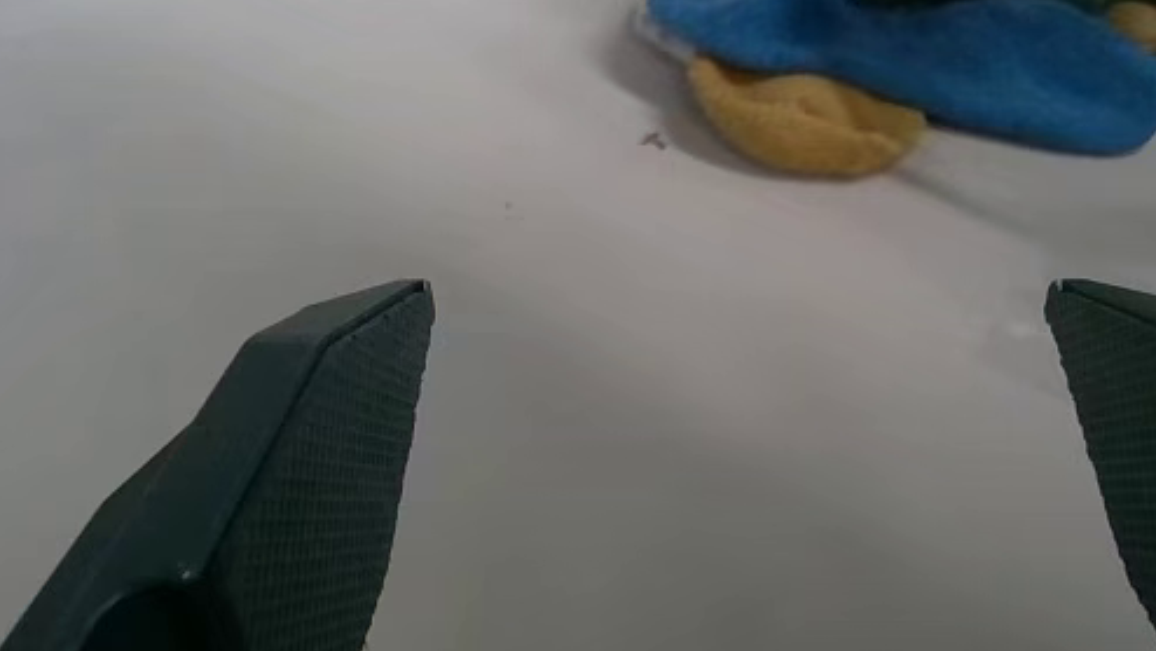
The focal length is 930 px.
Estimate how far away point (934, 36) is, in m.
0.284
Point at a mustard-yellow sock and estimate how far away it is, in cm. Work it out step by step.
Location: (808, 122)
Edge pixels: (698, 107), (917, 145)
Size in pixels = √((917 - 698)² + (145 - 107)²) = 222 px
Real size ≈ 6.4 cm
Distance from the camera = focal length × real size / size in pixels = 930 × 6.4 / 222 = 26.8 cm
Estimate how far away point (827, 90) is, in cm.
26.6
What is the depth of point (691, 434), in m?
0.176
